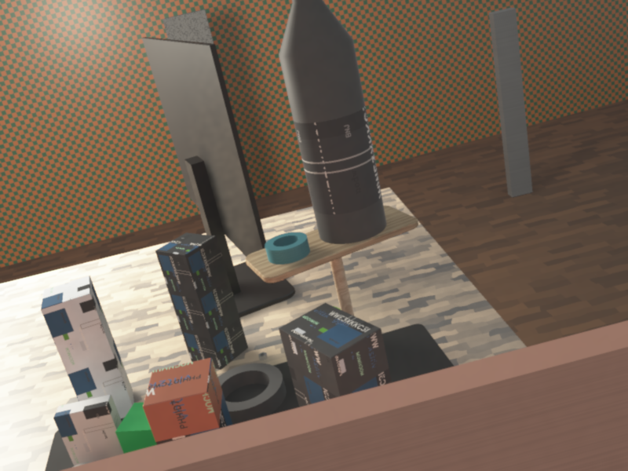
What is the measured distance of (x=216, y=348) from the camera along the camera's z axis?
1.06m

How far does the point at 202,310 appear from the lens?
1.04 m

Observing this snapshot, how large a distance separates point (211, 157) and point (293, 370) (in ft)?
1.59

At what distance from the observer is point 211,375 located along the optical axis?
0.73 meters

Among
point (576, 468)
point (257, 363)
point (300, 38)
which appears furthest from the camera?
point (257, 363)

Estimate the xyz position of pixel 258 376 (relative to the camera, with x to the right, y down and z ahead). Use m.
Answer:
(-0.084, 0.213, 1.012)

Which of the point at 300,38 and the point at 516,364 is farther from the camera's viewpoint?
the point at 300,38

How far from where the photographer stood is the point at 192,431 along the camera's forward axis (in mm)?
704

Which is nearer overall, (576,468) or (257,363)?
(576,468)

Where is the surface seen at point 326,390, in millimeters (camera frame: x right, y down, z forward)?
(13, 168, 726)

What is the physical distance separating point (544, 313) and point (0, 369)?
6.155 feet

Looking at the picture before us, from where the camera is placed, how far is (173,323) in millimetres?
1266

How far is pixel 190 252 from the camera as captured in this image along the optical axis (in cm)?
100.8

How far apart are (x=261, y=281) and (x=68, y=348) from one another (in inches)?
17.96

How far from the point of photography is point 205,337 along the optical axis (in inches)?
41.88

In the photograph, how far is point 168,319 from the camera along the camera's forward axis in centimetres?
128.3

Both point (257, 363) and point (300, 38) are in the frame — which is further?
point (257, 363)

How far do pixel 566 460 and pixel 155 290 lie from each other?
1.19 metres

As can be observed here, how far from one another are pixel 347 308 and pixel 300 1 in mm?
386

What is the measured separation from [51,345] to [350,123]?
2.700ft

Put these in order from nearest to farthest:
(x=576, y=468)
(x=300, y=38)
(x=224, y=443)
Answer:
(x=224, y=443), (x=576, y=468), (x=300, y=38)

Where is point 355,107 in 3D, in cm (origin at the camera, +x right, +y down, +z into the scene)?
(4.8, -14.8, 77.3)

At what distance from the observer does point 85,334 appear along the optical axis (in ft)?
3.12
